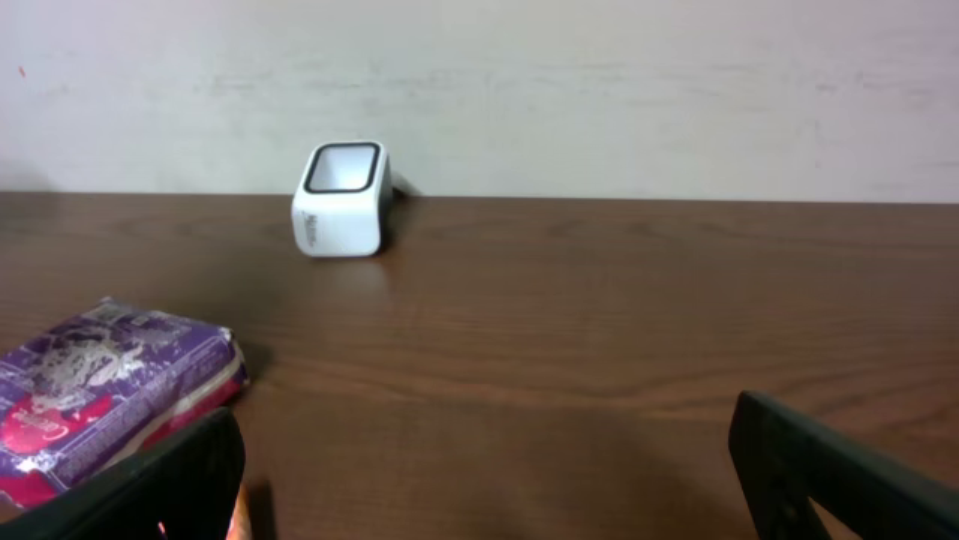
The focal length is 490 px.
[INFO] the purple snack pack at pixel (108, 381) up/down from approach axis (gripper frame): Down: 0.100 m.
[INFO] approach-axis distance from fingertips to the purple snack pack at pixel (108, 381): 0.147 m.
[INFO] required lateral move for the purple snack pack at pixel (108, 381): Left.
